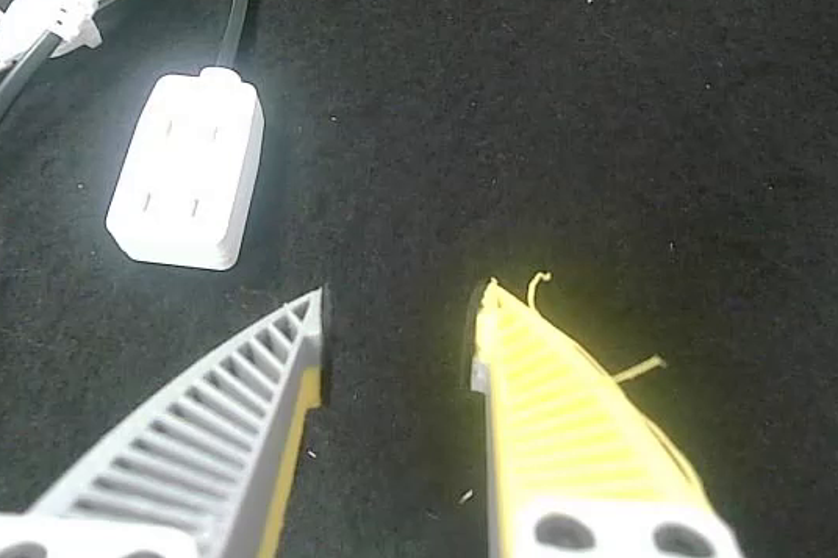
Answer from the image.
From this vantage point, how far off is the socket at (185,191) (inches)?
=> 6.9 in
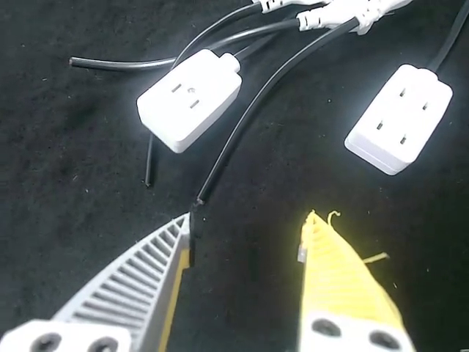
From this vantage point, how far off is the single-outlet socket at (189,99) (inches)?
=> 6.4 in
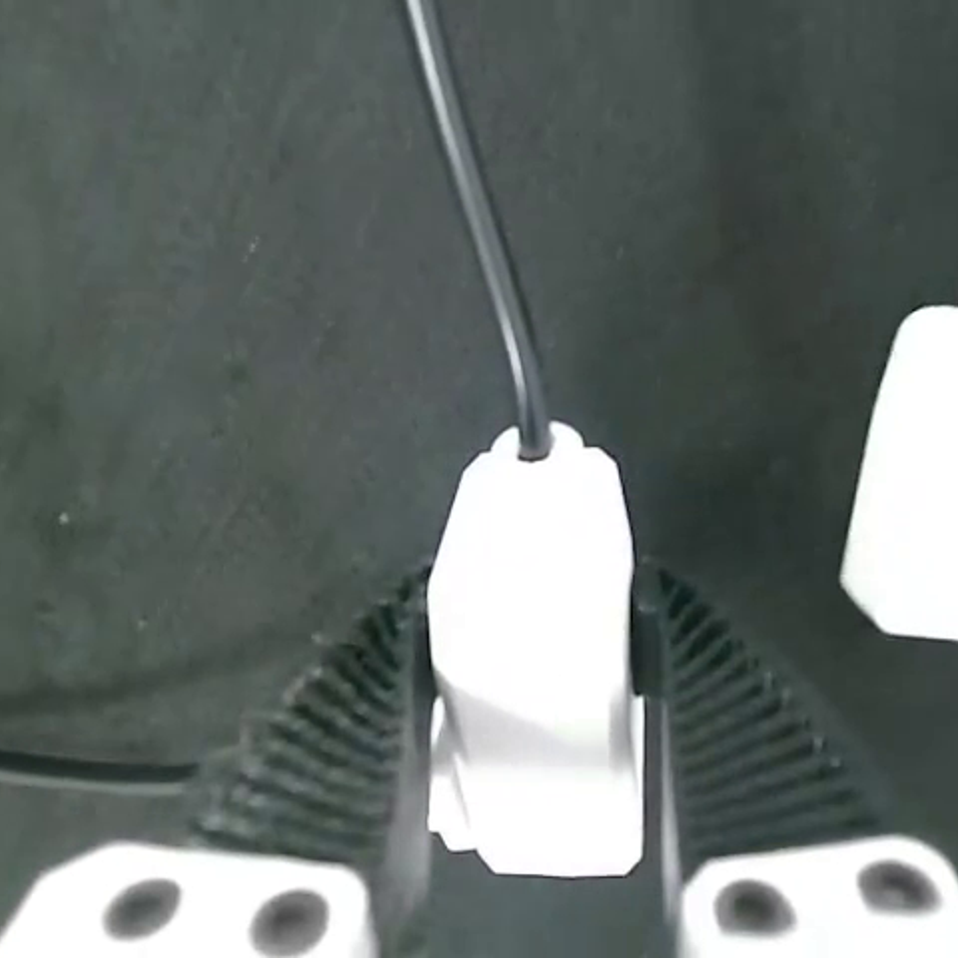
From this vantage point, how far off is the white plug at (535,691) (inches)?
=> 4.3 in
